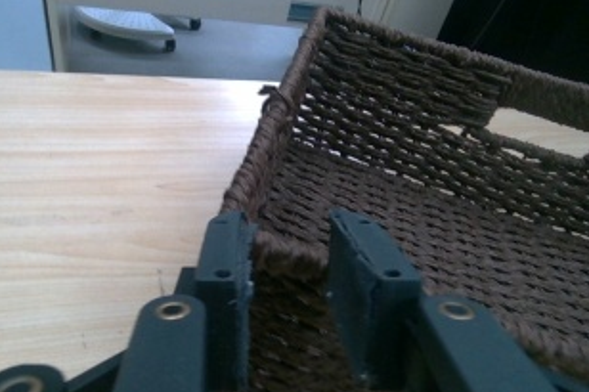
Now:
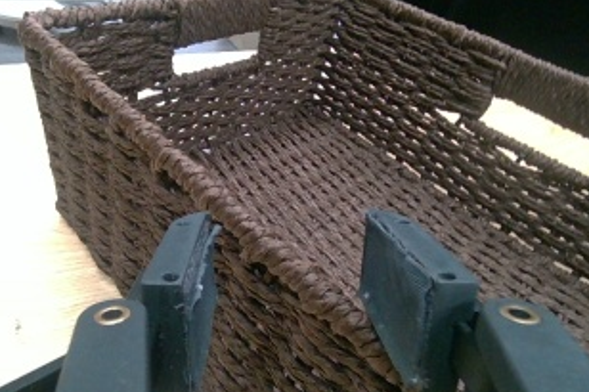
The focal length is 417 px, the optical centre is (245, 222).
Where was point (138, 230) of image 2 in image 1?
hidden
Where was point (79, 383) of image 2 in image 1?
on the gripper
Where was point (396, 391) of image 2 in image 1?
on the gripper
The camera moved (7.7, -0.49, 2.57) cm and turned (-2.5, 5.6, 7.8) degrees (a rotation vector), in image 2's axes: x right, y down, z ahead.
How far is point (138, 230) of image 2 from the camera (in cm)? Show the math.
Match in image 1: hidden, so can't triangulate
Depth by eye: about 18.7 cm
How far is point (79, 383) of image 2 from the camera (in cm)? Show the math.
Match in image 1: it moves with the camera, so can't triangulate
Depth by eye: about 5.5 cm
